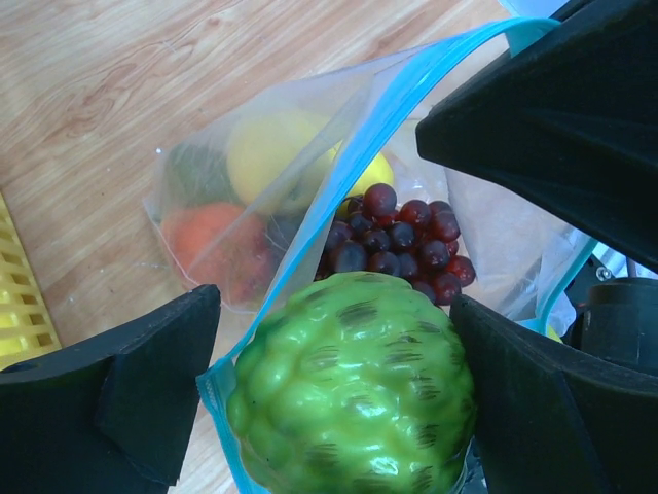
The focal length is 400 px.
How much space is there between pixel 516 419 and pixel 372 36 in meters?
0.391

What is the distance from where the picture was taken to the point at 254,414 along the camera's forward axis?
10.5 centimetres

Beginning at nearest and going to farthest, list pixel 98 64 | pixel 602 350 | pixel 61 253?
1. pixel 602 350
2. pixel 61 253
3. pixel 98 64

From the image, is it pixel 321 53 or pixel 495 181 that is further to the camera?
pixel 321 53

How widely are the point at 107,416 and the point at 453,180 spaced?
14.12 inches

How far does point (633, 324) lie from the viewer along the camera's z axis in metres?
0.247

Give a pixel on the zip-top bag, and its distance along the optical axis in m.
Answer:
(206,175), 0.330 m

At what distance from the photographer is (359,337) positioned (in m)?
0.105

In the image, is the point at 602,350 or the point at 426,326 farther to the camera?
the point at 602,350

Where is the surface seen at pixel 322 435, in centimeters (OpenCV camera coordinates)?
(-0.3, 4.3, 9.3)

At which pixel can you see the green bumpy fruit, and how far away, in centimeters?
(350, 360), 10.1 centimeters

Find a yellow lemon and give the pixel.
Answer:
(272, 149)

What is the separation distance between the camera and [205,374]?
0.124 meters

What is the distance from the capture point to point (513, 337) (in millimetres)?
101

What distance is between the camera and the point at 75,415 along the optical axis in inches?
2.71

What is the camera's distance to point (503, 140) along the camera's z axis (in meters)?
0.099

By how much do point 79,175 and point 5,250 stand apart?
0.084 meters

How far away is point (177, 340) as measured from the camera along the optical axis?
112mm

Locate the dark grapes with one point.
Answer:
(396, 242)

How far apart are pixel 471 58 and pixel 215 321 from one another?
1.295 ft

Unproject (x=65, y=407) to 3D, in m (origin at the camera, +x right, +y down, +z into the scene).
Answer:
(-0.045, 0.026, 0.066)
